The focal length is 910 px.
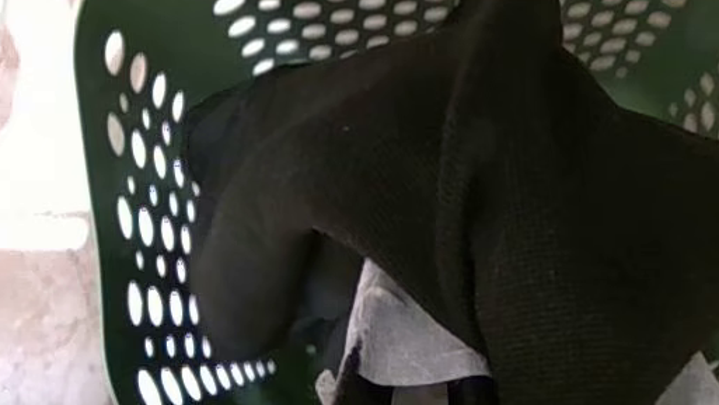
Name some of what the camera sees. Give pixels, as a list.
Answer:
- black garment (482,182)

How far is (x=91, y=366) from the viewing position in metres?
0.67

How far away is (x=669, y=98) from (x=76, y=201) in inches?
17.22

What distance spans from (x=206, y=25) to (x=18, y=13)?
0.979 feet

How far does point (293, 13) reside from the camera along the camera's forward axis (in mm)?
513

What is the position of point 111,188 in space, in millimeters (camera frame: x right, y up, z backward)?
(-107, 6, -403)

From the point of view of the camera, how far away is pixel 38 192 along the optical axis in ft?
2.26

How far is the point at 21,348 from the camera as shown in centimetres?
67.0

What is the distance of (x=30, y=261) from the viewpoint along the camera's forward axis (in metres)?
0.68

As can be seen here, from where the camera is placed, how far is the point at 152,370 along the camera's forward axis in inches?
16.11

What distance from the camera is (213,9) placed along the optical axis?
0.47m

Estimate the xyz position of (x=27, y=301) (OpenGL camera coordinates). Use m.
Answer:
(-0.239, -0.071, -0.676)

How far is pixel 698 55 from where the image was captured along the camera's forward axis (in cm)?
57.1
